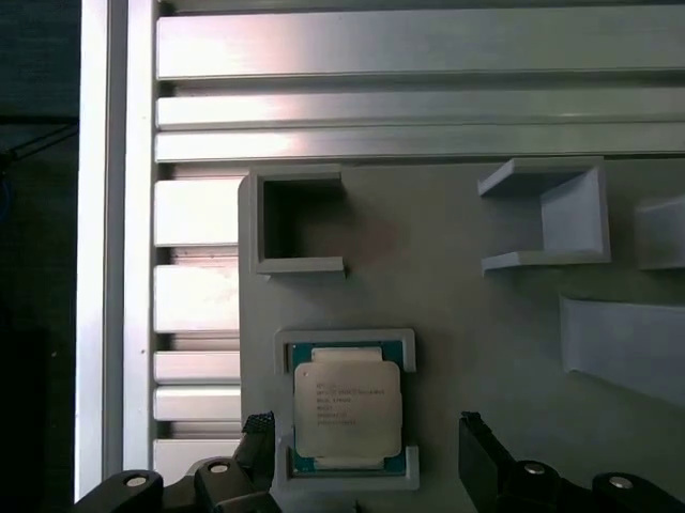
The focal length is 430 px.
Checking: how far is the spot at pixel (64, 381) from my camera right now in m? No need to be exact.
1.03
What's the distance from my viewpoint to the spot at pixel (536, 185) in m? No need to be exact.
0.17
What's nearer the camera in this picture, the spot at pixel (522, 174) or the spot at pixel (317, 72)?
spot at pixel (522, 174)
